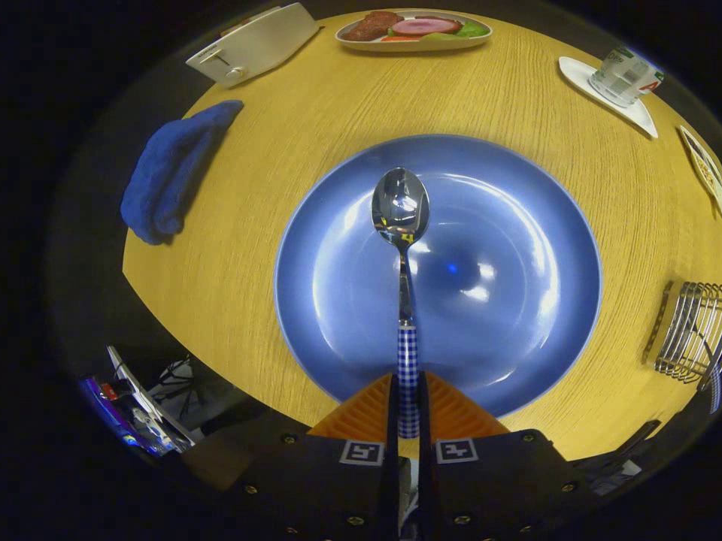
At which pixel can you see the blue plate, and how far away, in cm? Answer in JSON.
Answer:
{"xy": [524, 300], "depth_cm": 12.9}

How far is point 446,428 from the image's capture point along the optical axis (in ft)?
0.239

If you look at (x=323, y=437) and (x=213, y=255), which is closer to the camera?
(x=323, y=437)

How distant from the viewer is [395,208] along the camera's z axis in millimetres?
139

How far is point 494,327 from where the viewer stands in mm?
135

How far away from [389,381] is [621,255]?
20.3 centimetres

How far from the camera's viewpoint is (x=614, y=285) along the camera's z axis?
111mm

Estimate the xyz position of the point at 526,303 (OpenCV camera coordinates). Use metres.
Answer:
(0.103, 0.023, 0.128)

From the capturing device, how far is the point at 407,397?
0.118 m

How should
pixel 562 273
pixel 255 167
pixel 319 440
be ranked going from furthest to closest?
pixel 255 167 > pixel 562 273 > pixel 319 440

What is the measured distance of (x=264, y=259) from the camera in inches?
7.59

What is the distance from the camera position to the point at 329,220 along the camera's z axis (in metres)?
0.150

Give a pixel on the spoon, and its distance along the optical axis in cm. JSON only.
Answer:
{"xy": [400, 206], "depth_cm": 13.8}

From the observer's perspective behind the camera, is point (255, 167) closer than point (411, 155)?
No

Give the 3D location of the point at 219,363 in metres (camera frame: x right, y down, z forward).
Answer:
(-0.157, 0.107, 0.214)

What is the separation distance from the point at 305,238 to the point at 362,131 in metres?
0.111

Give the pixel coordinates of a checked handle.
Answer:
[714,395]

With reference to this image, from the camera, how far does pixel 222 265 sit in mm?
208

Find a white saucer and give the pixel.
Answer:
(642, 116)

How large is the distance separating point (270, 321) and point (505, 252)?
184 millimetres

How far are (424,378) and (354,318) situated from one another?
62 millimetres
